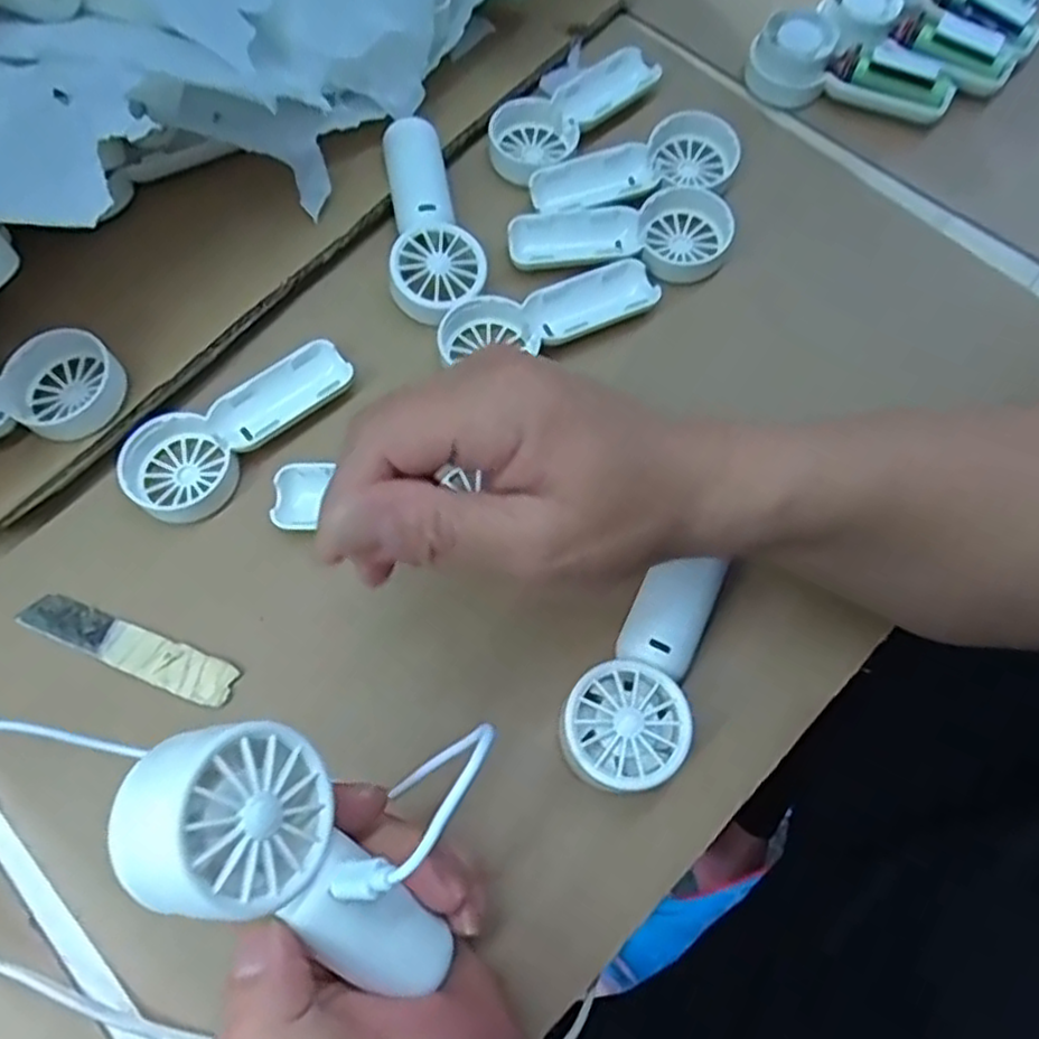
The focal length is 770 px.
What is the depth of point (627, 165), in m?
0.396
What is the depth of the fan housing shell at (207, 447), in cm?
35.3
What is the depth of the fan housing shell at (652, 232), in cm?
39.1
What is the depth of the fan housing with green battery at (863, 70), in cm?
43.4
